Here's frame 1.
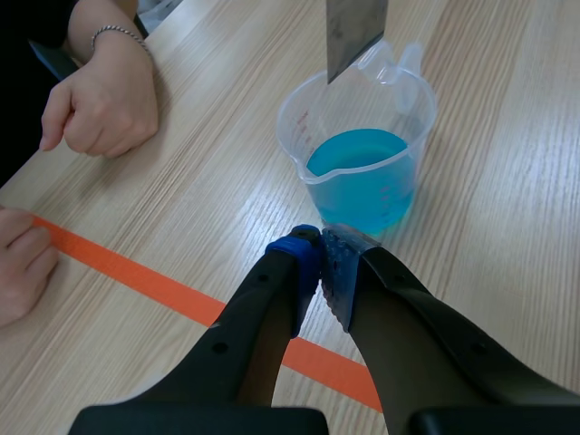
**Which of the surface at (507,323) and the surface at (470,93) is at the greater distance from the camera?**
the surface at (470,93)

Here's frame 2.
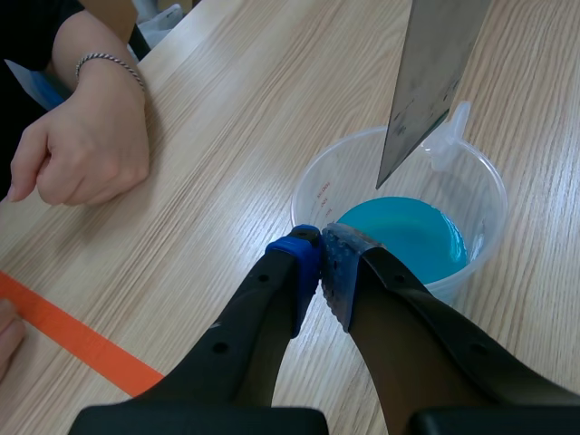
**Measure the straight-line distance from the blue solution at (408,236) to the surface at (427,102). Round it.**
approx. 13 cm

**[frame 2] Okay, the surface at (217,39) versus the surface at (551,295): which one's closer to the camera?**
the surface at (551,295)

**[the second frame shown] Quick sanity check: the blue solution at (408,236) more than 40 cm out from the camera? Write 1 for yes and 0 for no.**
0

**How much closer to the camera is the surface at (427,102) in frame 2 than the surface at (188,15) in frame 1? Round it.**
42 cm

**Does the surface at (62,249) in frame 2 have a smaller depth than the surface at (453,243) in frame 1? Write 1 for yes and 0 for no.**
0

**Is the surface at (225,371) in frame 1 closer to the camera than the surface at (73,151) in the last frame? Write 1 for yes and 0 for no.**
1

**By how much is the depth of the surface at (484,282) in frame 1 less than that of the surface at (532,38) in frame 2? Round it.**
10 cm

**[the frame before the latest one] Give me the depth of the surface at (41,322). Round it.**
approx. 29 cm

